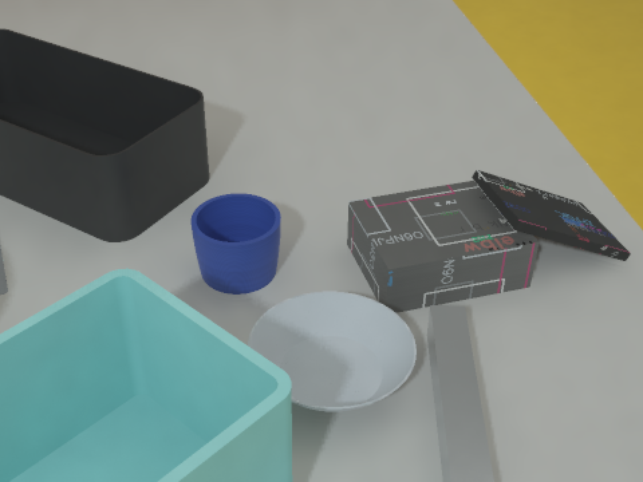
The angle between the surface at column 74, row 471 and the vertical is 90°.
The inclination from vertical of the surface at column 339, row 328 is 43°.
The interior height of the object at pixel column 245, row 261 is 4 cm.
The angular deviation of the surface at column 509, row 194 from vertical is 64°.
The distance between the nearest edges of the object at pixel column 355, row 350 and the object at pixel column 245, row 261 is 4 cm.
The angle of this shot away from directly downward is 53°.
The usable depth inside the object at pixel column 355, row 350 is 2 cm.
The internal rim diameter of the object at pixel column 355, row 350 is 9 cm.
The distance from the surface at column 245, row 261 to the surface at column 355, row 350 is 9 cm.
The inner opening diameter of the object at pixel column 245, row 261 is 5 cm.
